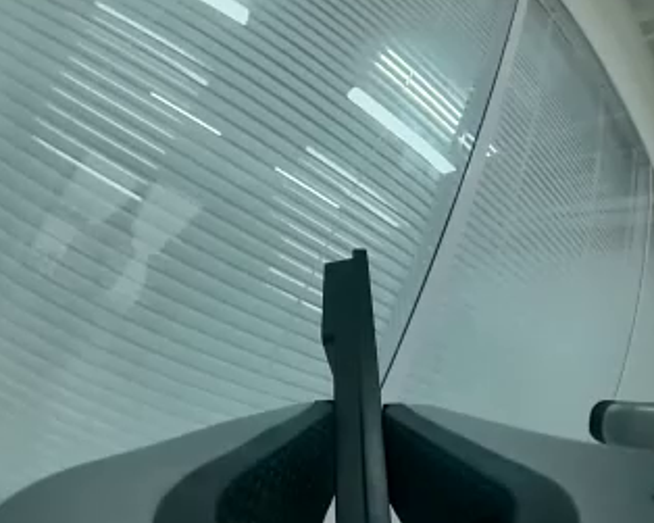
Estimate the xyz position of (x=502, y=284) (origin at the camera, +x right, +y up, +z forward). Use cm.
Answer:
(35.2, -4.8, 57.5)

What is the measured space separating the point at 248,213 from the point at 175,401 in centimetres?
25.5

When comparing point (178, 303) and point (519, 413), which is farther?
point (519, 413)

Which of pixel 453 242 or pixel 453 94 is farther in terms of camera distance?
pixel 453 94

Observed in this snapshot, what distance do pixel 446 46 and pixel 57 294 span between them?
0.751 metres

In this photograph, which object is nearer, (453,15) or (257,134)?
(257,134)

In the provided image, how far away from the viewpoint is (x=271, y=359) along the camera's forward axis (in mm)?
410

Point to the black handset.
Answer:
(348, 409)

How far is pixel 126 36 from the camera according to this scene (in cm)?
31.0

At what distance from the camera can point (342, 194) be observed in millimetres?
447

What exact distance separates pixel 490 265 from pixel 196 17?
0.635m

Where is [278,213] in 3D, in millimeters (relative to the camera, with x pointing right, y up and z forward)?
(-65, 63, 410)

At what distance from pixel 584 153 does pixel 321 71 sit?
82.8 centimetres

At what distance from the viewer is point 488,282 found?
0.557m

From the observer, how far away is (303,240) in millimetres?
425

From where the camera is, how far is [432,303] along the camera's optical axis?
18.18 inches

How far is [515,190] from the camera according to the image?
59.4 cm

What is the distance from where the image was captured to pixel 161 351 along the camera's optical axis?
0.353m
